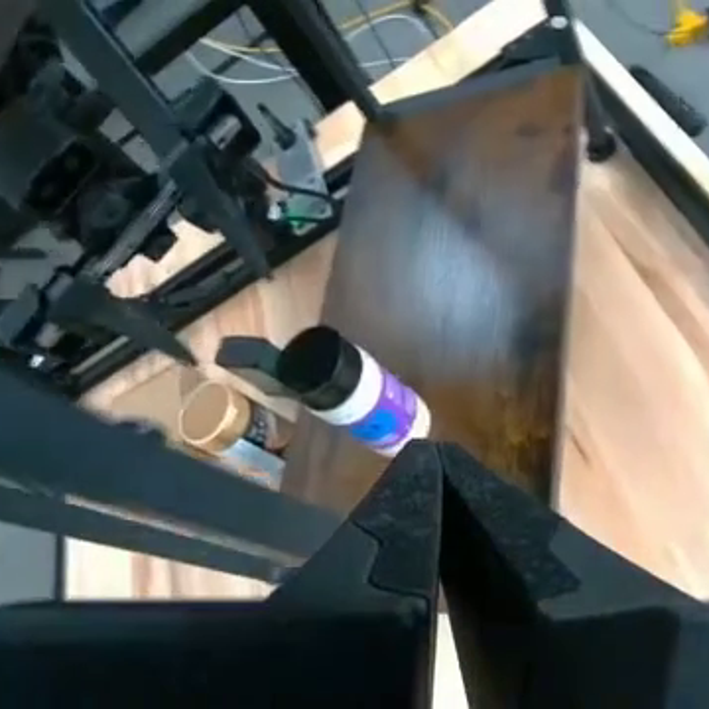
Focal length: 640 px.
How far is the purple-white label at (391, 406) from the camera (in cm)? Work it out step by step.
Physical size ≈ 4.2 cm
Endpoints: (370, 444), (404, 386)
Apparent size = √((404 − 370)² + (444 − 386)²) = 67 px
Depth = focal length × physical size ÷ apparent size = 640 × 4.2 ÷ 67 = 40.1 cm
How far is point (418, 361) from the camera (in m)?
0.460
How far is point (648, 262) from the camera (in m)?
0.528
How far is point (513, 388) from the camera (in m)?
0.414
